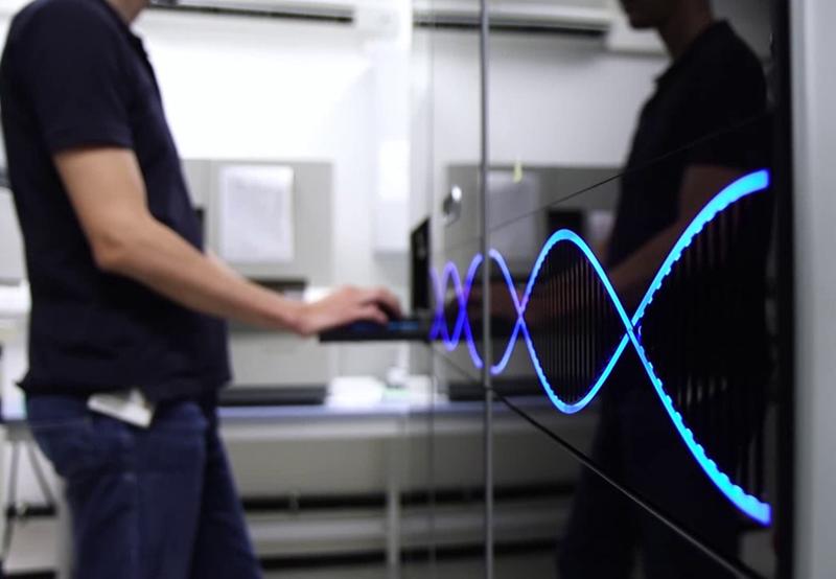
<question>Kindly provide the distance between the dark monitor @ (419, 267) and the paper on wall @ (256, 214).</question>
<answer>0.65 metres.</answer>
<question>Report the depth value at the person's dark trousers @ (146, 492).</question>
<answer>1.38 metres.</answer>
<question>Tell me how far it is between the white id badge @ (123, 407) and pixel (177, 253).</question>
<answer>0.25 metres.</answer>
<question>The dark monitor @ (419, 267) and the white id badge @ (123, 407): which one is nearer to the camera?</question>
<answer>The white id badge.</answer>
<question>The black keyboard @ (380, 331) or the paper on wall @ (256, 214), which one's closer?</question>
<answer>The black keyboard.</answer>
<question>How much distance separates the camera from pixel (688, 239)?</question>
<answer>0.81 metres.</answer>
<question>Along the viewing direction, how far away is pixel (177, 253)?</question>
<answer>1.39 metres.</answer>
